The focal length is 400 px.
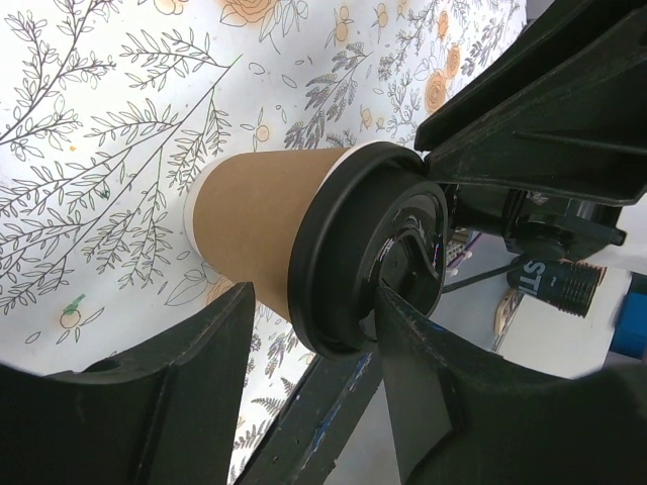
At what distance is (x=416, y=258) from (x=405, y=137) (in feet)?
0.67

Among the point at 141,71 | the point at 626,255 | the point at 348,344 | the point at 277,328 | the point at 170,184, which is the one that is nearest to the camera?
the point at 348,344

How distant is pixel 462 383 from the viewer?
0.06 m

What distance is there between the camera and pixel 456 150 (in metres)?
0.15

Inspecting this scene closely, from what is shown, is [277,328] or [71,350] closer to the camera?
[71,350]

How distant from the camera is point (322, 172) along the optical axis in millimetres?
137

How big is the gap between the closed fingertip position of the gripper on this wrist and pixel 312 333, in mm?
17

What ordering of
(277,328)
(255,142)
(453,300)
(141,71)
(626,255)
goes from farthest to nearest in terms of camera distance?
(453,300)
(626,255)
(277,328)
(255,142)
(141,71)

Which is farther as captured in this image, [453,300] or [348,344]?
[453,300]

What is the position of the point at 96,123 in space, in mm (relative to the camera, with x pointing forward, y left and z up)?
(158, 88, 49)

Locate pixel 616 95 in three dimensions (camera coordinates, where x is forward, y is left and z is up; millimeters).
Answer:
(131, -101, 51)

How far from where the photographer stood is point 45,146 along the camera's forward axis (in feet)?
0.48

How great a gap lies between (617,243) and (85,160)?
1.234 feet

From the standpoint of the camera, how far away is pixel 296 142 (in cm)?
24.4

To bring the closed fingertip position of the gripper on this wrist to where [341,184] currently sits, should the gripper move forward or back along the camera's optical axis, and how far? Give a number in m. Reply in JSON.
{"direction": "back", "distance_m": 0.020}

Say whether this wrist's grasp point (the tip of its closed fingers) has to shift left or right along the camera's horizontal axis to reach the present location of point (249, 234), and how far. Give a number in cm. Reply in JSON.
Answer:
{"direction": "left", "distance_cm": 2.4}

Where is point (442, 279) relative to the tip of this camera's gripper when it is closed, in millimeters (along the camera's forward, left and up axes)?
(26, -57, 3)

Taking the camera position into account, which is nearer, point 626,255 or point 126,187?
point 126,187

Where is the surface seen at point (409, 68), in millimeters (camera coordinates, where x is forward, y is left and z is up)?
(316, -76, 143)

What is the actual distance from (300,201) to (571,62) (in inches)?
3.97

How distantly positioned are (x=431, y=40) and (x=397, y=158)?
0.24 m

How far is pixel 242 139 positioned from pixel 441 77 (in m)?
0.23

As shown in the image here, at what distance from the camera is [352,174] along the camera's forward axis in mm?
131

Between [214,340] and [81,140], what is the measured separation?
0.370ft

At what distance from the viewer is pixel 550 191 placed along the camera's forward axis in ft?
0.51

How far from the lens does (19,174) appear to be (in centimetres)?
14.3

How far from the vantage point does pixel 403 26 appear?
296mm
